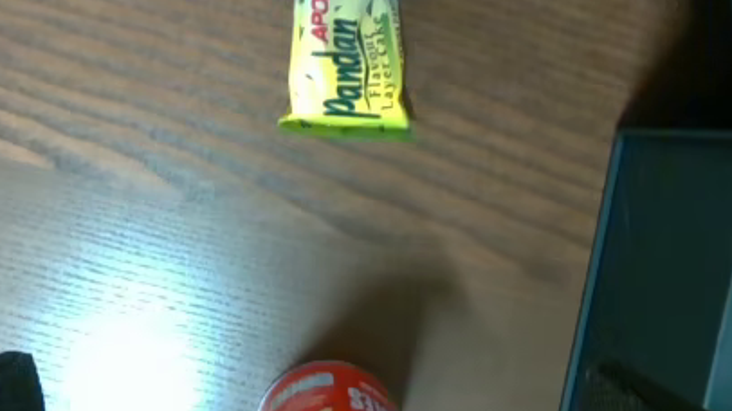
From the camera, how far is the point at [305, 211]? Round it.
27 cm
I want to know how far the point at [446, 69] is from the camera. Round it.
26 cm
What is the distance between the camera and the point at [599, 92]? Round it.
28 cm
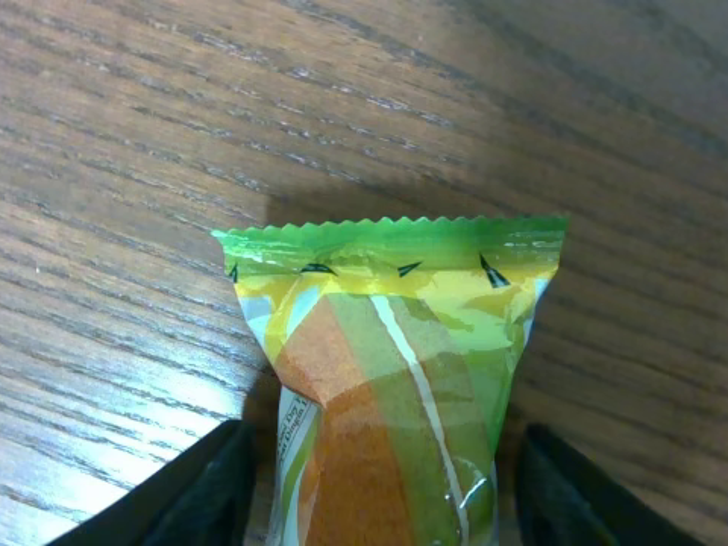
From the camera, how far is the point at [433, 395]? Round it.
8 cm
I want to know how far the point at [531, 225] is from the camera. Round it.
8 cm
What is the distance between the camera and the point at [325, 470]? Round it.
7 cm
